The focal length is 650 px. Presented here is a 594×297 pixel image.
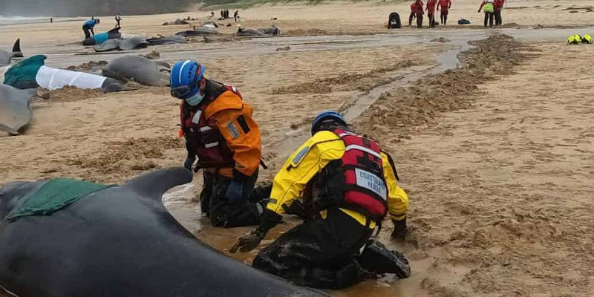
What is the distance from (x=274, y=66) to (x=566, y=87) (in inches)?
321

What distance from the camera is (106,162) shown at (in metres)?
8.30

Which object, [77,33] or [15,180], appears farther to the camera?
[77,33]

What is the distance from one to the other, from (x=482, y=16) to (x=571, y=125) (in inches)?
1340

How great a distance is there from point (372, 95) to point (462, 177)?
558 centimetres

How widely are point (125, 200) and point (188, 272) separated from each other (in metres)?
1.14

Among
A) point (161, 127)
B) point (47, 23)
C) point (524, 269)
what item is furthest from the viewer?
point (47, 23)

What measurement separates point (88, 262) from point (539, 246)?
11.0ft

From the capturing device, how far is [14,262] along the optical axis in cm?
443

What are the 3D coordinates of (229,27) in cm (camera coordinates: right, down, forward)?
(-465, -831, 4478)

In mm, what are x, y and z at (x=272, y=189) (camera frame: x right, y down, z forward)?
(-166, 284, 4504)

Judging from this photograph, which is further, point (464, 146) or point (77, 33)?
point (77, 33)

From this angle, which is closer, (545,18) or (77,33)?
(545,18)

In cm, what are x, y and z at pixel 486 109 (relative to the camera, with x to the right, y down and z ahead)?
(308, -63, 1061)

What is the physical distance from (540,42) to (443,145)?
584 inches

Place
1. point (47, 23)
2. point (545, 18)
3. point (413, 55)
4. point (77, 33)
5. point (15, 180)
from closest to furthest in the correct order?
point (15, 180) → point (413, 55) → point (545, 18) → point (77, 33) → point (47, 23)

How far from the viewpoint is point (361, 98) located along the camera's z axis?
12195 mm

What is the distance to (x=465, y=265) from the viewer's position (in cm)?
494

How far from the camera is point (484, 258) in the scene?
4.98 metres

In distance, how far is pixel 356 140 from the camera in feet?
15.0

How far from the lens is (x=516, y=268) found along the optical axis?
4781mm

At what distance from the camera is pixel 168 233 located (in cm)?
415

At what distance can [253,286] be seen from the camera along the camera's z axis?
11.3ft
